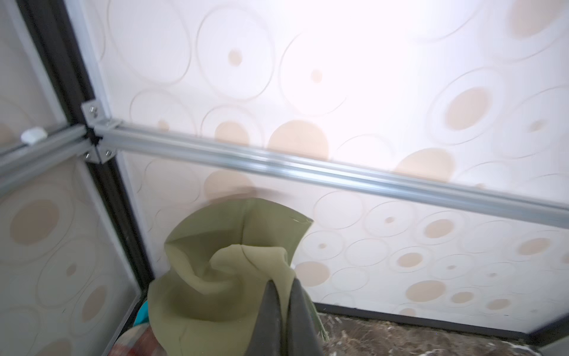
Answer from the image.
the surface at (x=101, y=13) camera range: 0.240 m
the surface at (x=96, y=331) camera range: 0.412 m
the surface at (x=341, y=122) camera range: 0.307 m
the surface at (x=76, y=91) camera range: 0.273 m
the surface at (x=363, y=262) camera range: 0.507 m
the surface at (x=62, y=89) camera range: 0.266 m
